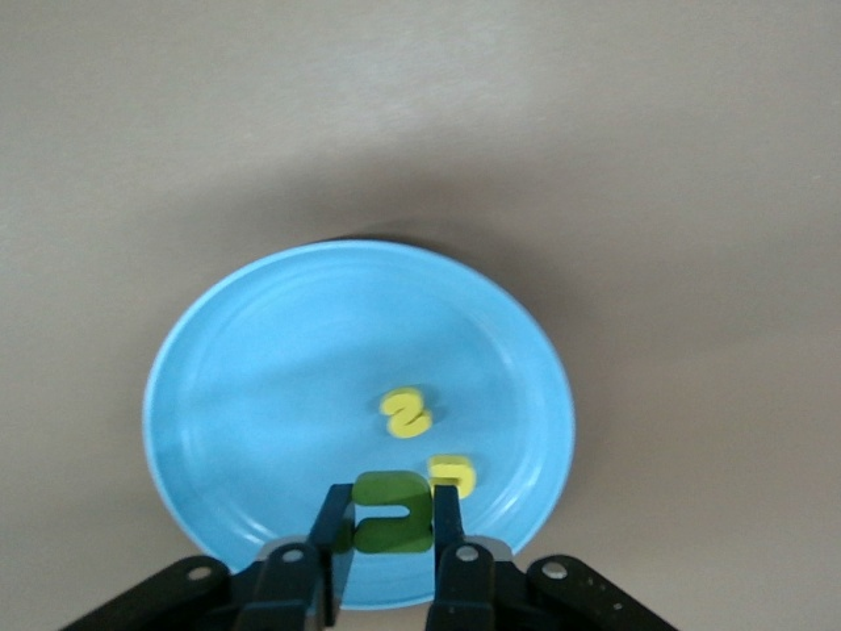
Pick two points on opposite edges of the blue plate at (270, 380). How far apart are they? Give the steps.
True size ≈ 18.8 cm
Edges: (144, 415), (568, 386)
Size in the image = sqrt((568 - 144)^2 + (415 - 386)^2) = 425 px
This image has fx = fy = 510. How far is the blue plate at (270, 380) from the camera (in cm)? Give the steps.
Depth = focal length * true size / size in the image = 510 * 18.8 / 425 = 22.6 cm
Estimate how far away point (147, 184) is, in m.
0.214
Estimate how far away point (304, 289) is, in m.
0.224
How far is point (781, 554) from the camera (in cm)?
29.8
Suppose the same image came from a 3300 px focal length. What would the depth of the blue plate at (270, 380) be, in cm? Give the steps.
Depth = focal length * true size / size in the image = 3300 * 18.8 / 425 = 146.0 cm
